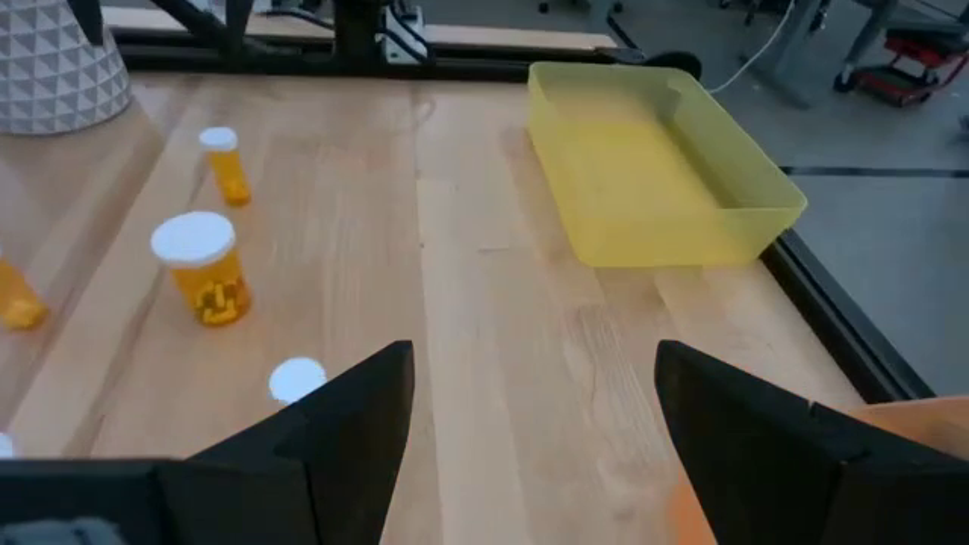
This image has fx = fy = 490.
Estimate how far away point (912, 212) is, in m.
2.098
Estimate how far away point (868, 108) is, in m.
2.790
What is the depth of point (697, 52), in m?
3.047
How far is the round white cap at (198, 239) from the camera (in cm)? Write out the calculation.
Physical size ~ 4.6 cm
Edges: (152, 239), (233, 239)
Apparent size = 233 - 152 = 81 px
Distance from the camera = focal length * physical size / apparent size = 490 * 4.6 / 81 = 27.8 cm
